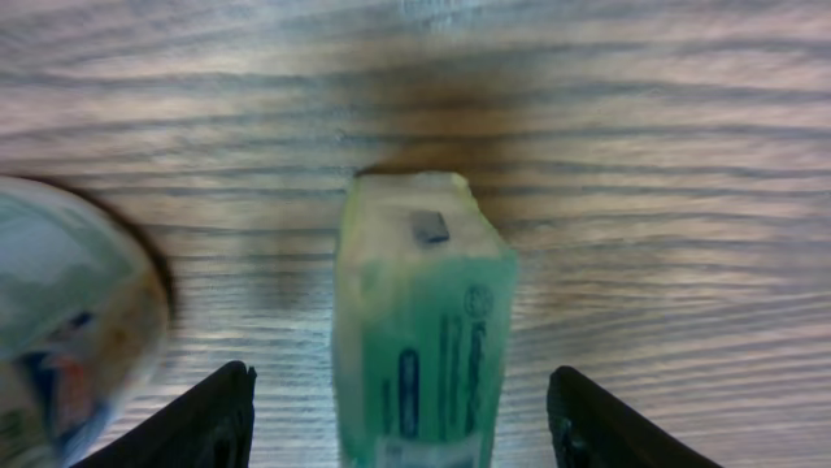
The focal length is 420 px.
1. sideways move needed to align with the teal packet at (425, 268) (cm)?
right by 0.2
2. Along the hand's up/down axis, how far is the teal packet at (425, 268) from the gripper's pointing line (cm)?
up by 4.3
